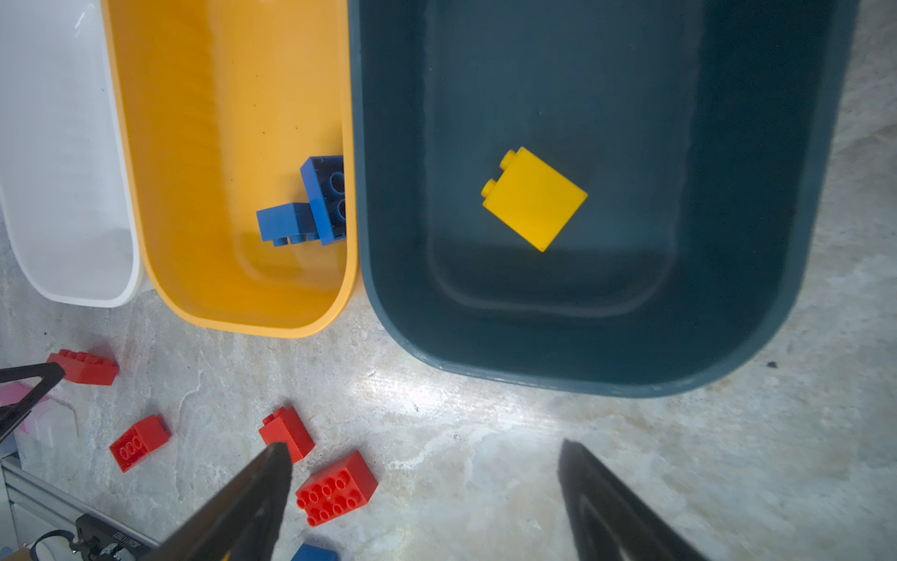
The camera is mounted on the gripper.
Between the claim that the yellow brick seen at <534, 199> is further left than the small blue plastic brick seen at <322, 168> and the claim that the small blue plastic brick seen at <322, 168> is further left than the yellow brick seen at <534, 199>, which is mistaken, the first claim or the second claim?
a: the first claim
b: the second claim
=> a
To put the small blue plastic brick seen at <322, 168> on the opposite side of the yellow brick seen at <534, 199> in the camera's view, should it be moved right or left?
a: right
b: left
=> a
